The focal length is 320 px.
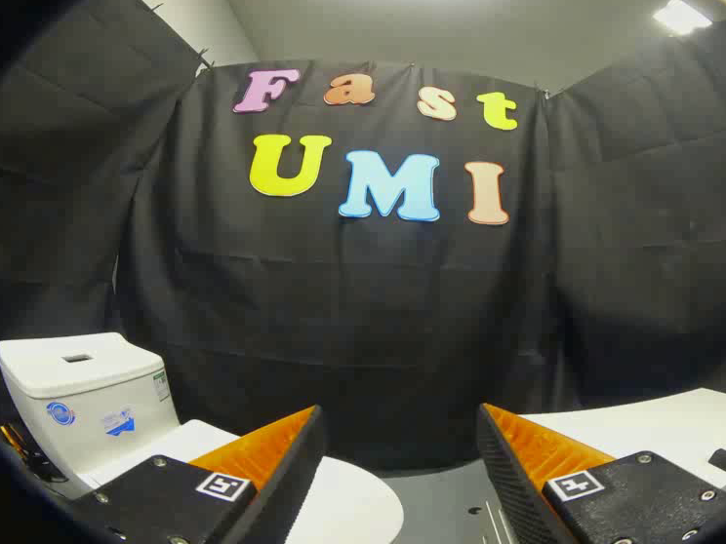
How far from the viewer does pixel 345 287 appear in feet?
3.321

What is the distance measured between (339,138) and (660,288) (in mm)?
1201

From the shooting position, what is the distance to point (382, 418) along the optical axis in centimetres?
96.3

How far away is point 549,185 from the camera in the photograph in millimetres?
1044

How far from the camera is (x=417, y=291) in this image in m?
1.014

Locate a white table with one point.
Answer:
[674,429]

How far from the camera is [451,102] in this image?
1.140m

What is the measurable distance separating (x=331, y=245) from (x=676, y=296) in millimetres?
1047

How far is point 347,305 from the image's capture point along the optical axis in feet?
3.294

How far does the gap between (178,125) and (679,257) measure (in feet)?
6.034

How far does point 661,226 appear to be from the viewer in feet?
1.956

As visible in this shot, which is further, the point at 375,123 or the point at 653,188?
the point at 375,123

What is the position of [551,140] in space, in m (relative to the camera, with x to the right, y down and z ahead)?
(0.769, -0.648, 1.068)

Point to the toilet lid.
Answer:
[352,512]

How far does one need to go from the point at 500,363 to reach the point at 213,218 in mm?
1165

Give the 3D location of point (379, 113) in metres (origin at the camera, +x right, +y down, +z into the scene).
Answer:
(0.041, -0.718, 1.122)

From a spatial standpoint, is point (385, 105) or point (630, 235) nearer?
point (630, 235)

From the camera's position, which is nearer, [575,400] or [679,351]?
[679,351]

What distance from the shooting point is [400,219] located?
1.049 m
